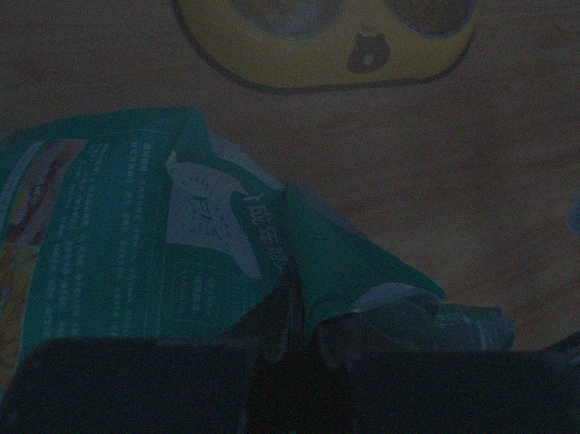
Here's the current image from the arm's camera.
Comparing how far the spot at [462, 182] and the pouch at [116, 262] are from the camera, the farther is the spot at [462, 182].
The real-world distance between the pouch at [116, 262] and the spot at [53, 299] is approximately 0.044 metres.
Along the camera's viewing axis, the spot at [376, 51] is 0.414 metres out.
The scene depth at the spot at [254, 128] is 0.416 metres.
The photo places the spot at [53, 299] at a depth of 0.218 metres.
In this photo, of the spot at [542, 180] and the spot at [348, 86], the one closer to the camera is the spot at [348, 86].
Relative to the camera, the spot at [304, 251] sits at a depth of 0.120 metres.
